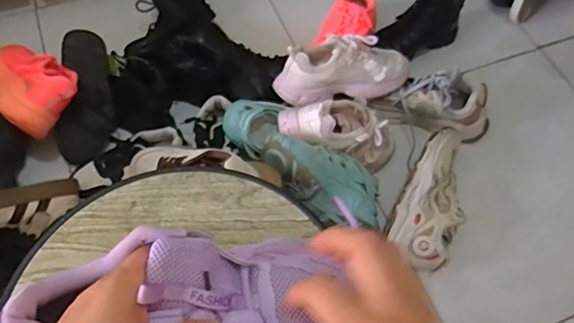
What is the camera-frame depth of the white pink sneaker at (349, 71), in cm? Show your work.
Opposite edges: (273, 80), (409, 64)
Real span across the view: about 24.4 cm
Span in pixels = sqrt((409 - 273)^2 + (80 - 64)^2) = 137 px
Focal length: about 510 px
Depth = focal length * real span / span in pixels = 510 * 24.4 / 137 = 90.8 cm
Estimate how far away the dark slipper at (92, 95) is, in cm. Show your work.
Opposite edges: (89, 30), (77, 165)
Real span across the view: about 24.4 cm
Span in pixels = sqrt((89 - 77)^2 + (165 - 30)^2) = 136 px
Depth = focal length * real span / span in pixels = 510 * 24.4 / 136 = 91.5 cm
